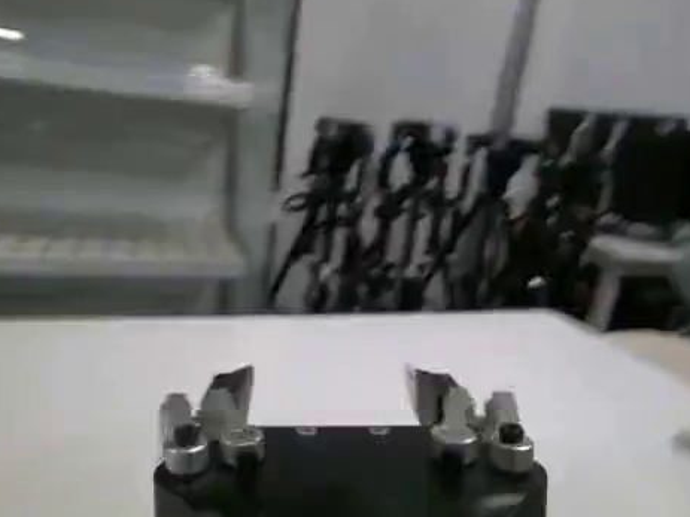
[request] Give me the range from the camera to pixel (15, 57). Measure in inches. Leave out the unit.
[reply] 31.8
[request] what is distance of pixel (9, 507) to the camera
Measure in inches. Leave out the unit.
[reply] 11.6
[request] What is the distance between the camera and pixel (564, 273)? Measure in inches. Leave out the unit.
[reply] 61.8
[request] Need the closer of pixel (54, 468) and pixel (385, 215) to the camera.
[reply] pixel (54, 468)
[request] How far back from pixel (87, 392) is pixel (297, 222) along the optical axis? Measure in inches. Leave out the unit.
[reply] 41.4
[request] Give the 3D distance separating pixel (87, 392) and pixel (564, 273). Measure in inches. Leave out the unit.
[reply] 57.5
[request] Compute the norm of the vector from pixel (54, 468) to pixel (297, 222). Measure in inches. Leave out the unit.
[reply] 46.2
